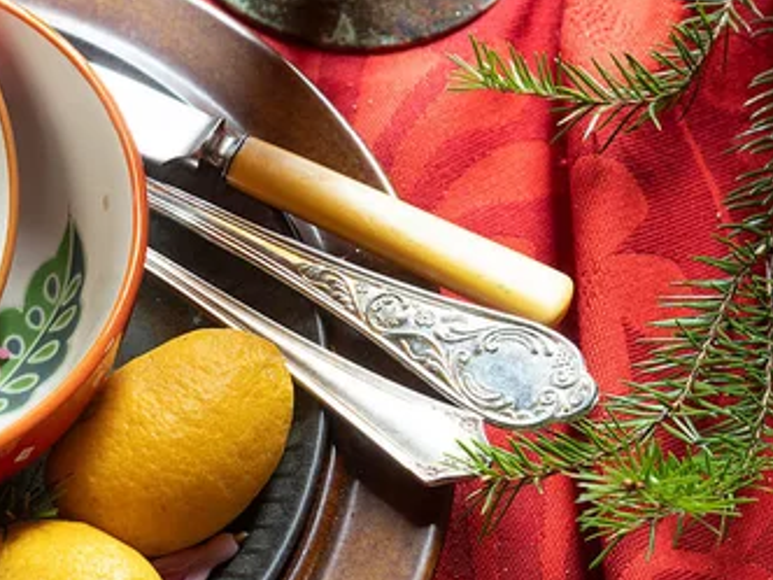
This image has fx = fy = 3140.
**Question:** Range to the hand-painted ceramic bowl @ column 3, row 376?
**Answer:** Approximately 83.3cm.

